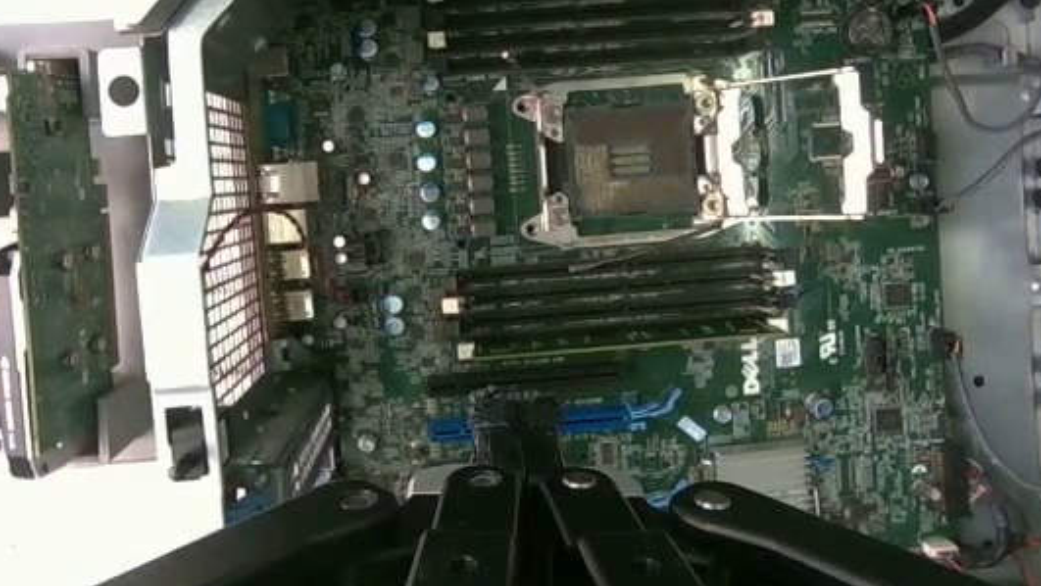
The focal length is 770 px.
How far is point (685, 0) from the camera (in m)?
0.35
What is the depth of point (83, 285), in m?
0.33
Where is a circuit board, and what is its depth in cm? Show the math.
Pixel: (802, 398)
Endpoints: (310, 278), (935, 244)
Span in pixels = √((935 − 310)² + (278 − 244)²) = 626 px
Real span ≈ 28.8 cm
Distance = focal length × real span ÷ span in pixels = 770 × 28.8 ÷ 626 = 35.4 cm
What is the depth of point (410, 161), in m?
0.35
